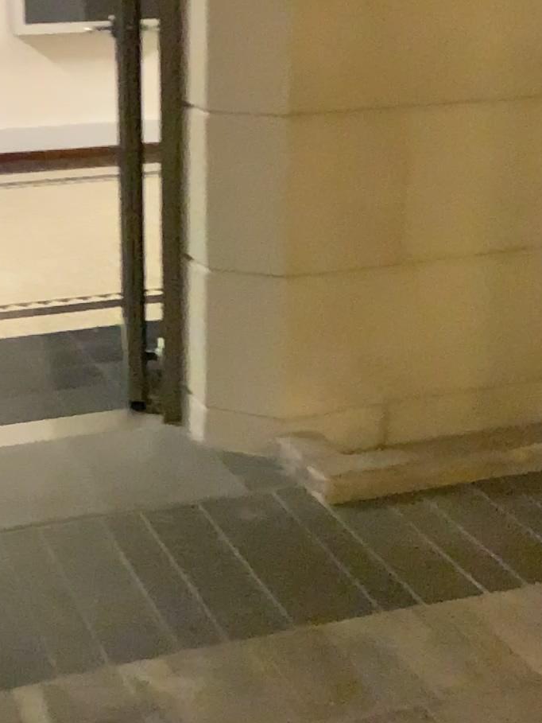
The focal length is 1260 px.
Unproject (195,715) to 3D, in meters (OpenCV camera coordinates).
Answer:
(-0.14, 0.66, 2.35)

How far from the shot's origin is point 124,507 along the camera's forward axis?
3.12m

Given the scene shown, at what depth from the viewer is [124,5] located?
11.1 ft

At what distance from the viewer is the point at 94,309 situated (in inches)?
184

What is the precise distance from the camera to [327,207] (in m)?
3.26

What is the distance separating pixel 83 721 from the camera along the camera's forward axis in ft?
7.60

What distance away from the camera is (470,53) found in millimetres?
3282

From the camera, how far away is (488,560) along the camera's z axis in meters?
2.96

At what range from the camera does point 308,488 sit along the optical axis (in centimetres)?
324

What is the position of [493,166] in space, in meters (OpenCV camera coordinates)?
(0.59, -0.52, 3.43)

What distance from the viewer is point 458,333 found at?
3557 millimetres

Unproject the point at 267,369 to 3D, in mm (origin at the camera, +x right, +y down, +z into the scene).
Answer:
(-10, 21, 3362)
